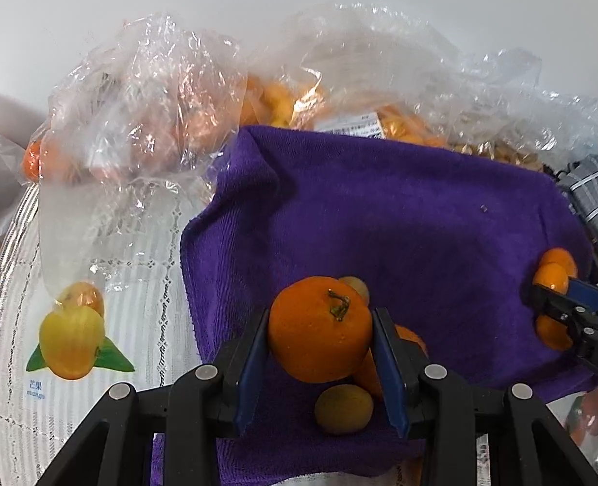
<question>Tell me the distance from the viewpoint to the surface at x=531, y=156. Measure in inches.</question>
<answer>I'd say 10.5 inches.</answer>
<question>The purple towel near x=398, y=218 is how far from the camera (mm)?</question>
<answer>Somewhere near 217 millimeters.</answer>
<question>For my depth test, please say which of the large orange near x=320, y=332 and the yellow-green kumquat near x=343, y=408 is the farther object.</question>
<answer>The yellow-green kumquat.</answer>
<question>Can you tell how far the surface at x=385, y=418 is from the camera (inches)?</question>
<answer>Looks like 5.2 inches.</answer>
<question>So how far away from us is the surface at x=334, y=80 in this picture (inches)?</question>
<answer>Somewhere near 8.5 inches.</answer>
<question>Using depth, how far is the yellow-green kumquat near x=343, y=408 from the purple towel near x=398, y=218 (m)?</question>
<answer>Close to 0.146 meters.</answer>
